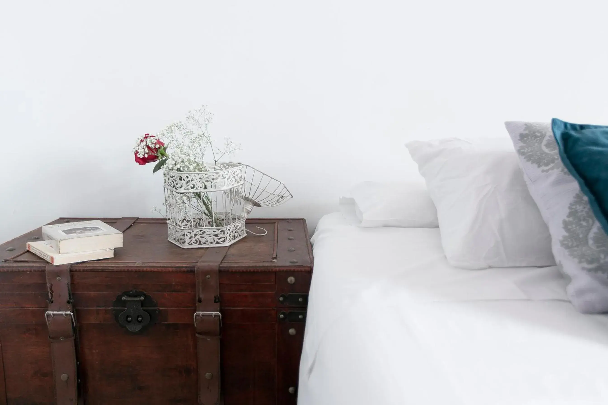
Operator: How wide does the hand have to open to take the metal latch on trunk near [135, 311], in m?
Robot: 0.10 metres
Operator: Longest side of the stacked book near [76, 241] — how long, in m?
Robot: 0.22 metres
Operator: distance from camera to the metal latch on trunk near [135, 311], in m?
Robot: 1.28 metres
